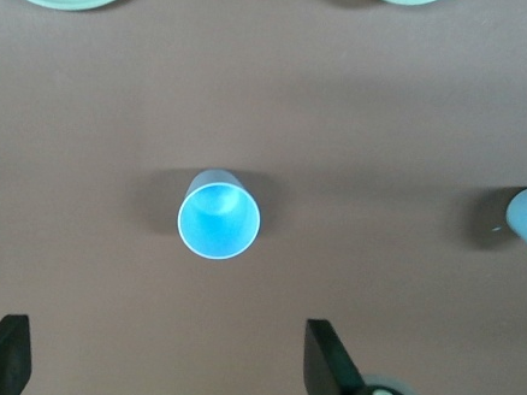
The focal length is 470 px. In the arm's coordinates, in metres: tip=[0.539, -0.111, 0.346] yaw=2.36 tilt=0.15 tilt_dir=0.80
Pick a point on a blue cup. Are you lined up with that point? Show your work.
Blue cup: pixel (219, 217)
Where the gripper would land: (187, 147)
Gap right in the picture: about 0.034 m
Gap up in the picture: about -0.074 m
Picture right, in the arm's axes = (cos(yaw), sin(yaw)) = (cos(2.36), sin(2.36)) = (-0.710, 0.704)
Picture up, in the arm's axes = (-sin(yaw), cos(yaw)) = (-0.704, -0.710)
Move = gap right * picture right + gap up * picture up = 0.034 * (-0.710, 0.704) + (-0.074) * (-0.704, -0.710) = (0.028, 0.076) m
Target = tip + move = (0.539, -0.111) + (0.028, 0.076) = (0.567, -0.035) m
Length of the move = sqrt(0.028^2 + 0.076^2) = 0.081 m
Lined up (within 0.02 m)? 0.081 >= 0.02, so no
